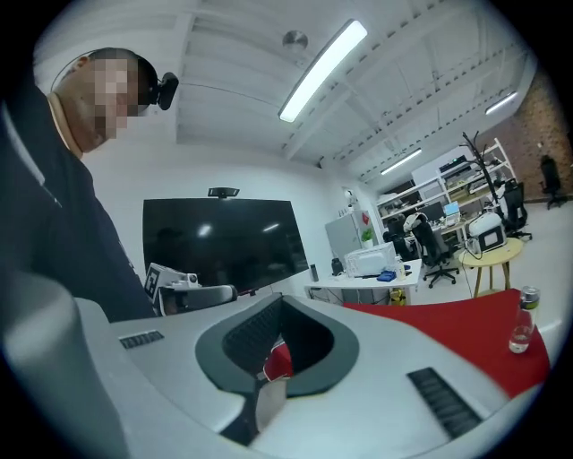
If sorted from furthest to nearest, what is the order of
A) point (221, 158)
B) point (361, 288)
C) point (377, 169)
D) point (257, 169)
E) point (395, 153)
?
1. point (377, 169)
2. point (395, 153)
3. point (257, 169)
4. point (221, 158)
5. point (361, 288)

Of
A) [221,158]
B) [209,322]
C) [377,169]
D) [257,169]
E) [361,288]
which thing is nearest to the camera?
[209,322]

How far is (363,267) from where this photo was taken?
3.851 ft

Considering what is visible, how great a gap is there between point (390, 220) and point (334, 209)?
2393 mm

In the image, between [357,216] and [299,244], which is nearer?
[299,244]

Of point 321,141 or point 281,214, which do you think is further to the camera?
point 321,141

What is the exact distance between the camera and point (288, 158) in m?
2.159

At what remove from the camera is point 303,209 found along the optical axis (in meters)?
2.020

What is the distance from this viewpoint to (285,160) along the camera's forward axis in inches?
85.79

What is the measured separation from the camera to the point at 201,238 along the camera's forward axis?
82.0 cm

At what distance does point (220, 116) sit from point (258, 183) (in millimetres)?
1002

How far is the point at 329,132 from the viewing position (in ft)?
6.511

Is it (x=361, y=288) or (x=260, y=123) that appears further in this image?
(x=260, y=123)

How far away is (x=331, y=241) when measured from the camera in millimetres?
2056

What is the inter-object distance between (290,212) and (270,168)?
3.254ft

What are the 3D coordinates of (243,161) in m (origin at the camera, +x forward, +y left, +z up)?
(1.734, 0.550, 0.913)

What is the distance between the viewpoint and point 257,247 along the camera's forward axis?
1.031 m

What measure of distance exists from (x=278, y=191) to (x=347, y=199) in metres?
1.405

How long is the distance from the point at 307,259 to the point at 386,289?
1.327 m

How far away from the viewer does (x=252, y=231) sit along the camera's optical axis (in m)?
1.049

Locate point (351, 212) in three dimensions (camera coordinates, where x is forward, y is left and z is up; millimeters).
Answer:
(1753, -940, 215)

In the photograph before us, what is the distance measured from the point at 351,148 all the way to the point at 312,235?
2.150m

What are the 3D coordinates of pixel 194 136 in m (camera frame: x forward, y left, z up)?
(1.446, 1.213, 1.241)
